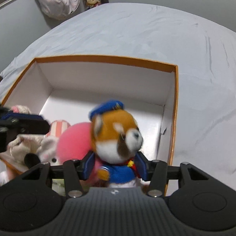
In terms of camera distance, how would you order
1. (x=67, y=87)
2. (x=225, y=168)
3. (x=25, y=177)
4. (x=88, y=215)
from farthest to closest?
1. (x=67, y=87)
2. (x=225, y=168)
3. (x=25, y=177)
4. (x=88, y=215)

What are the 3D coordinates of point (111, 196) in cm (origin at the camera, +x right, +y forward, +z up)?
(-0.3, 5.3, -3.5)

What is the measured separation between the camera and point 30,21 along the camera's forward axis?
100.0 cm

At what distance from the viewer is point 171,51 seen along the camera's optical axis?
40.6 centimetres

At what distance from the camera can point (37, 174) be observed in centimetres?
7.1

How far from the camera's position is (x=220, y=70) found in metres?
0.35

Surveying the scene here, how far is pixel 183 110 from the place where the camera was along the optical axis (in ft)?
0.96

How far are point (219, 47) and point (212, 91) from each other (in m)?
0.36

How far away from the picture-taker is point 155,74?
216 millimetres

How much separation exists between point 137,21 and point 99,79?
529 millimetres

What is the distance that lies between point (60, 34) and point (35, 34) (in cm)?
109.5

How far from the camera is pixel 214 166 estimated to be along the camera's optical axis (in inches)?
8.58

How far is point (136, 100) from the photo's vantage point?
28.6 cm

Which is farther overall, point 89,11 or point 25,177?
point 89,11

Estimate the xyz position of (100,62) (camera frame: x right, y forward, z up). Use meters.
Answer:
(-0.032, 0.228, 0.100)

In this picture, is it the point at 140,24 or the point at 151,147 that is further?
the point at 140,24

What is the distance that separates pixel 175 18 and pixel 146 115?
0.75 meters
